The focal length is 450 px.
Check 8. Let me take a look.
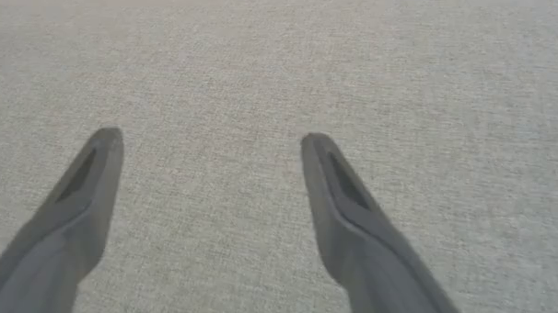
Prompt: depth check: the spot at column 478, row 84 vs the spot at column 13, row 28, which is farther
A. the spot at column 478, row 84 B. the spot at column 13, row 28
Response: B

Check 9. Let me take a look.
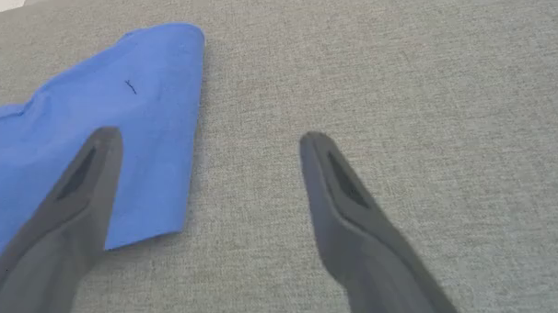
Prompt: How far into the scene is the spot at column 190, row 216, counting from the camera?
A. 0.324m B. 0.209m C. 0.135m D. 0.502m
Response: B

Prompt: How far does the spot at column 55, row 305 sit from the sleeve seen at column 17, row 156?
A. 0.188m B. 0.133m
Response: B

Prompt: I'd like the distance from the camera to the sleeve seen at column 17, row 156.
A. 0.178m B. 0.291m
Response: A

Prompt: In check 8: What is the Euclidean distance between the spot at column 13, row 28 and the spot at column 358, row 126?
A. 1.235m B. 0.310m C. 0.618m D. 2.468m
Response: B

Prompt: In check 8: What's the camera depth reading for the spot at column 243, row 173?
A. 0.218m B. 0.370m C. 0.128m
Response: A

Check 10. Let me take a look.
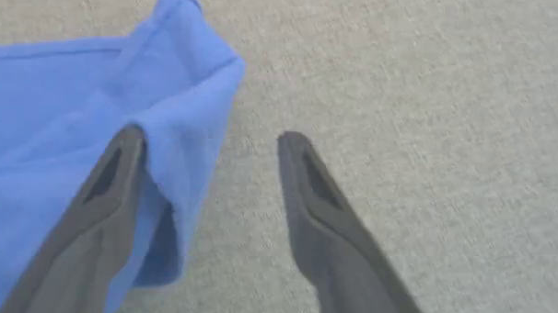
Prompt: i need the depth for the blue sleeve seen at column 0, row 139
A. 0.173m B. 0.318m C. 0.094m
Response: A

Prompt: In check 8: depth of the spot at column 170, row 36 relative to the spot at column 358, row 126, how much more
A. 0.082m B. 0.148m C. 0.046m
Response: A

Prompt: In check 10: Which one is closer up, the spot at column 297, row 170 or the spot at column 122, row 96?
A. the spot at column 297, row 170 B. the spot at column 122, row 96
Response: A

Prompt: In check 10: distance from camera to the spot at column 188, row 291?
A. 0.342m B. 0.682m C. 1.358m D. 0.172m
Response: D

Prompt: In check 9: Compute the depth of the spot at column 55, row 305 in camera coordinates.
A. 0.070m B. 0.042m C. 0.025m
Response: A

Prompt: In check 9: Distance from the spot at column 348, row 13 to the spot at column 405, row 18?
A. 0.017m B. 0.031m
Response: B

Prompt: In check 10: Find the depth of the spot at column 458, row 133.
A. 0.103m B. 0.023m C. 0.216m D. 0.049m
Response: C

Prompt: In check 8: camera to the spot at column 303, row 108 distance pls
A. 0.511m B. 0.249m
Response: B

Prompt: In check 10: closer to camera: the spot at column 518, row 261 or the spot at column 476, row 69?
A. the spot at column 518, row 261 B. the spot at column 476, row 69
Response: A

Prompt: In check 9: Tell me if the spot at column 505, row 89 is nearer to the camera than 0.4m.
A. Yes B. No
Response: A

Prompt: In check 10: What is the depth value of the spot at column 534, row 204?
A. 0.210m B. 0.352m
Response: A

